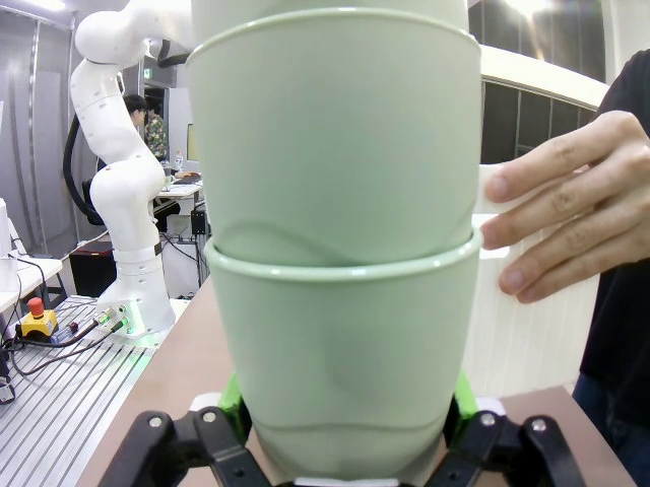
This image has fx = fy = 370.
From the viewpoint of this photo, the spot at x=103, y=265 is 1.986 m away.
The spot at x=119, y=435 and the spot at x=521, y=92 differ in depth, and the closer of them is the spot at x=119, y=435.
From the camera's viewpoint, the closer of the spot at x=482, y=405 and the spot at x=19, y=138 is the spot at x=482, y=405.
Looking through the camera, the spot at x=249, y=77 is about 0.063 m away.
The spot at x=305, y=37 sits 0.058 m from the camera.
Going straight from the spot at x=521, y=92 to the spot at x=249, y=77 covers 6.372 m.
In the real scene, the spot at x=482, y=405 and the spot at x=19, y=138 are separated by 3.826 m, point to point.
